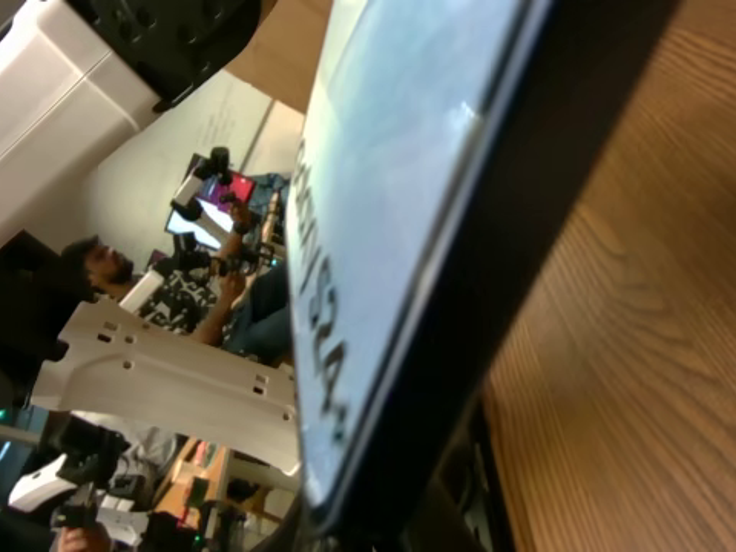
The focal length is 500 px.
The segment joining the surface at [278, 48] and the surface at [715, 163] has a length of 0.618 metres.
Going straight from the surface at [612, 413] to the surface at [197, 525] covers 1.386 metres.
The camera depth at the surface at [612, 413] is 0.362 metres.
Judging by eye, the surface at [693, 494] is 0.288 metres from the camera.
The photo places the surface at [278, 48] at a depth of 0.758 metres.
